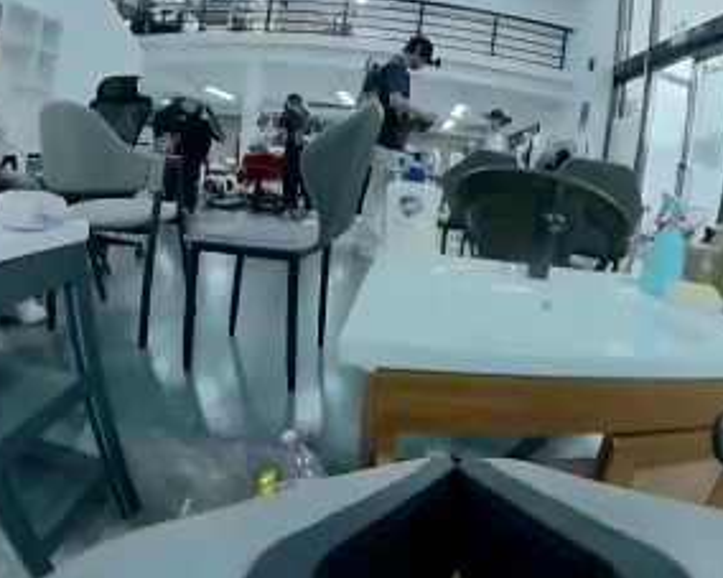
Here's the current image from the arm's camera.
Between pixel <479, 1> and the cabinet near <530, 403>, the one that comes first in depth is the cabinet near <530, 403>.
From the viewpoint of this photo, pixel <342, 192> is 92.0 cm away.
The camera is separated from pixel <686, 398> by 34.2 cm.
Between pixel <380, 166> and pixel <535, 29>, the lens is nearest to pixel <380, 166>.
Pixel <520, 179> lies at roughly 84.8 cm from the camera.
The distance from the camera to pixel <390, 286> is 52.7 cm.
